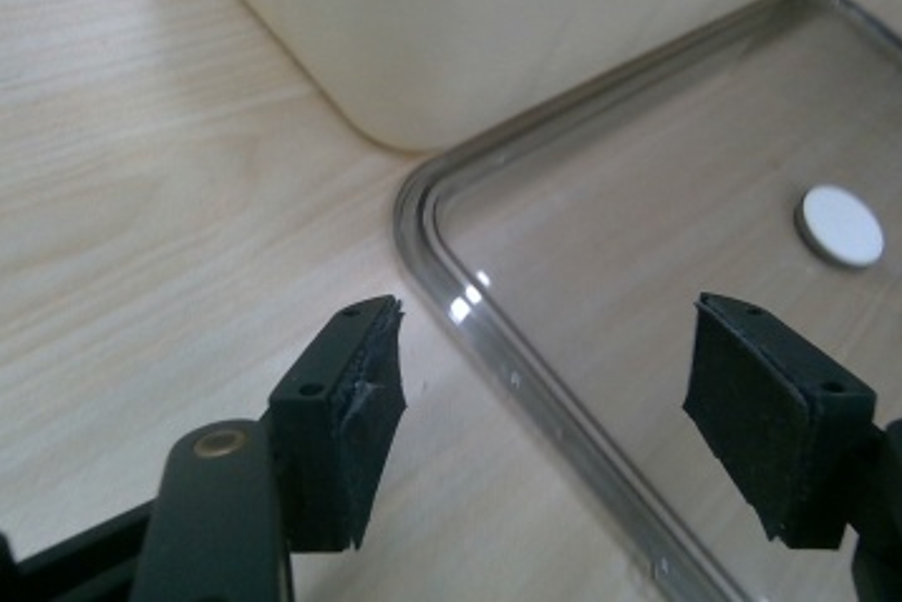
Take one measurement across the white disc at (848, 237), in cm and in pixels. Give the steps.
Physical size ≈ 3.7 cm
Endpoints: (804, 193), (873, 262)
Size in the image = √((873 − 804)² + (262 − 193)²) = 98 px
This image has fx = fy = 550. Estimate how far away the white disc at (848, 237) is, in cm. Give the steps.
Depth = focal length × physical size / size in the image = 550 × 3.7 / 98 = 20.8 cm
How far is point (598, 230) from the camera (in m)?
0.187
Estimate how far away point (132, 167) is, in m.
0.153
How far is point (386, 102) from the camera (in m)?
0.158
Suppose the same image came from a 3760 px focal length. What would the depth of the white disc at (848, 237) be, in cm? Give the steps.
Depth = focal length × physical size / size in the image = 3760 × 3.7 / 98 = 142.0 cm
